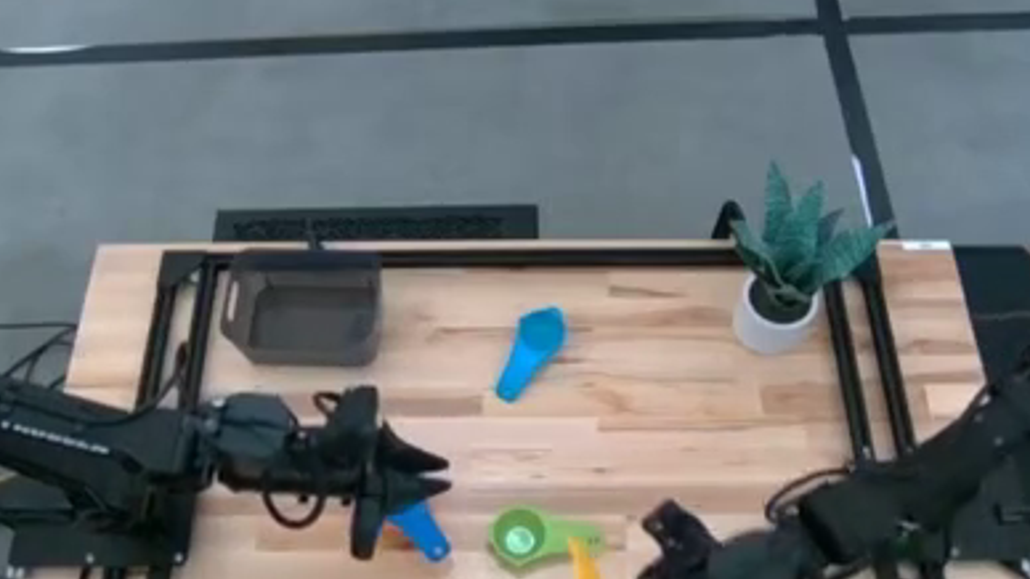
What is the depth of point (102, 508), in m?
0.878
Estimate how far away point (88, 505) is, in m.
0.882
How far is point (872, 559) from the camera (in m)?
0.740
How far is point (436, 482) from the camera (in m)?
0.834
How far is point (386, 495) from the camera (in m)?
0.794
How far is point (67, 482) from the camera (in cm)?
85.0
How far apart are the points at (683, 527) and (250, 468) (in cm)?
39.1
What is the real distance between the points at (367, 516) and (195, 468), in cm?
16.5
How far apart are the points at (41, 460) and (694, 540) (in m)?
0.635
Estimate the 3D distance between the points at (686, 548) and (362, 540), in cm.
29.7
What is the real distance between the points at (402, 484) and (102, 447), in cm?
26.8
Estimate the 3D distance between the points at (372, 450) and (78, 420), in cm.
26.6
